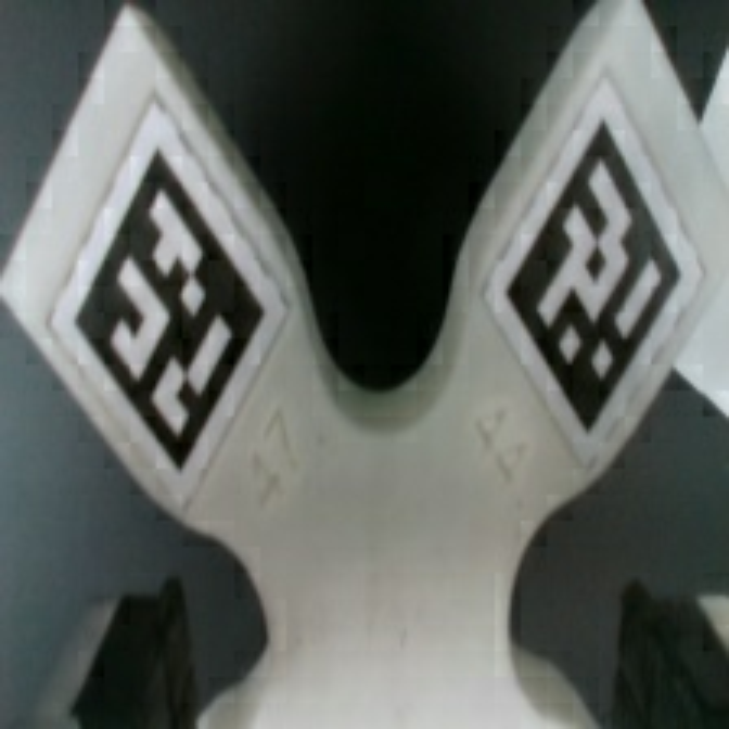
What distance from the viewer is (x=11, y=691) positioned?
0.13m

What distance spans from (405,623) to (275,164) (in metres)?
0.06

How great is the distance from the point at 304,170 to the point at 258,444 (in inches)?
1.73

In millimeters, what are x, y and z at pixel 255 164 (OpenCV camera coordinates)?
(-25, -24, 112)

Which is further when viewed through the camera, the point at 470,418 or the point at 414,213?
the point at 414,213

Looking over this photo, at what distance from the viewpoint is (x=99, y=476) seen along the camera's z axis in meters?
0.12

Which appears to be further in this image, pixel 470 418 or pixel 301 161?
pixel 301 161

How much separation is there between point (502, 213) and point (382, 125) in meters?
0.04

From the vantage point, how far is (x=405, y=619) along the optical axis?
86mm

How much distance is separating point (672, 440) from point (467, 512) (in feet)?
0.24

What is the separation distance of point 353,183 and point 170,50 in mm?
43

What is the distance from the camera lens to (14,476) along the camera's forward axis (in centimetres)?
12.0

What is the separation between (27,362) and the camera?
11.6 centimetres

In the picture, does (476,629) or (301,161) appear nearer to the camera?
(476,629)

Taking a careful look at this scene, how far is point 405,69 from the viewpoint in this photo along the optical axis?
0.11 meters

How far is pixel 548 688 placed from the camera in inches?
3.70

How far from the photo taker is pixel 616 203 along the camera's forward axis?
0.246 ft

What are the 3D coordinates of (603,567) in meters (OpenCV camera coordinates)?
(0.060, 0.030, 0.132)

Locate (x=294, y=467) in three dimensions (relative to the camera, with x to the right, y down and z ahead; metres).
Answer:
(-0.012, 0.010, 0.082)

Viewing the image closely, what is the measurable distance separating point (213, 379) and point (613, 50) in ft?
0.21

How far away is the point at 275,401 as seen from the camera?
8.0 cm
